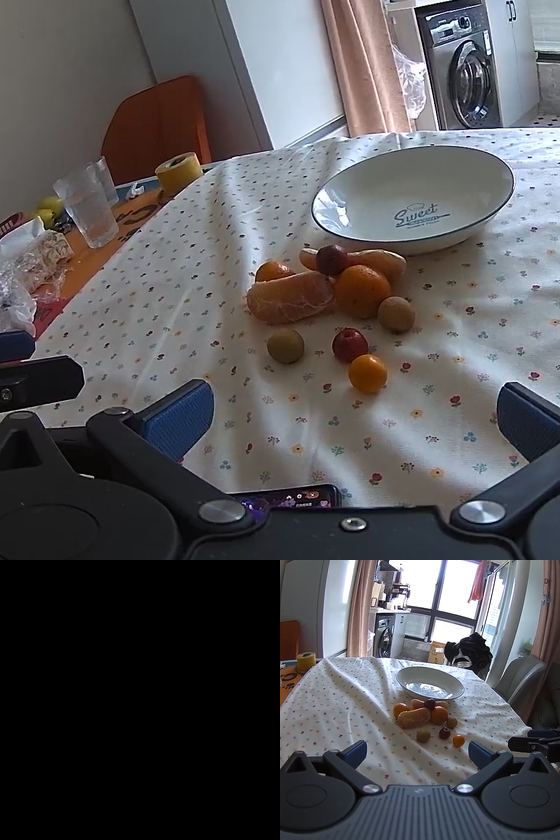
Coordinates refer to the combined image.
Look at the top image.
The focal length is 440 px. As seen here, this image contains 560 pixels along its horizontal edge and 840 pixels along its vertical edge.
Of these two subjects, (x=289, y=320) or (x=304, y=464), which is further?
(x=289, y=320)

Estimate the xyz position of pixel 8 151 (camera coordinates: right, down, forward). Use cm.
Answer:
(-90.9, -40.9, 121.3)

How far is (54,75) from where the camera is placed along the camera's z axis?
49.18 inches

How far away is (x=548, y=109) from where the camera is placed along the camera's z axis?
2378 mm

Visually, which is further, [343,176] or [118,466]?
[343,176]

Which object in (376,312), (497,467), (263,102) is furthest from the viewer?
(263,102)

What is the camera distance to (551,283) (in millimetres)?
298

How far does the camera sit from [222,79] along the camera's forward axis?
3.975ft

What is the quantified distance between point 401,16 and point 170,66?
91.0 cm

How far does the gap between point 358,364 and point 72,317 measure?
0.39 metres

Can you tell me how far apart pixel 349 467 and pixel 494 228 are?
26.7 cm

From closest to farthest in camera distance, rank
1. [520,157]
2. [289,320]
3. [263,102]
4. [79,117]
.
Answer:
1. [289,320]
2. [520,157]
3. [263,102]
4. [79,117]

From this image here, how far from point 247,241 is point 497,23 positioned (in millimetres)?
2197

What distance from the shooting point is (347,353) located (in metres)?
0.31

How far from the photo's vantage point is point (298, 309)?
0.36m

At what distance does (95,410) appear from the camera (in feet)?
1.20

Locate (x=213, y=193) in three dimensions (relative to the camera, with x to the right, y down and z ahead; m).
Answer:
(-0.106, -0.136, 0.685)

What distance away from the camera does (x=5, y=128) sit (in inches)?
46.76

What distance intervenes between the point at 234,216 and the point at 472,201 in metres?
0.29

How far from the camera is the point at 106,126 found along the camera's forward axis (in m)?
1.43

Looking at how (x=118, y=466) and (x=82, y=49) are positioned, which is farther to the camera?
(x=82, y=49)

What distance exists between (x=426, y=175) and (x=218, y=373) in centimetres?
31.4

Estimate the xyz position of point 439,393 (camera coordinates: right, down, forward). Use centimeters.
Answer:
(10.0, 7.4, 26.4)
